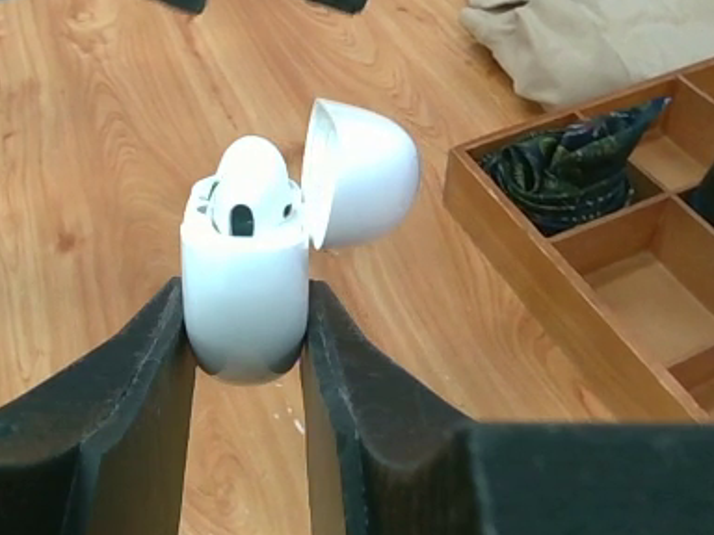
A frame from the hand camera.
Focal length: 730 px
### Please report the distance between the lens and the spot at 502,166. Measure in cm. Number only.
41.5

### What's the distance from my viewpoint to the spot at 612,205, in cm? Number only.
41.6

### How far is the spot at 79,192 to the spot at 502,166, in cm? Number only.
28.2

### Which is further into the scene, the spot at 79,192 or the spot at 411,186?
spot at 79,192

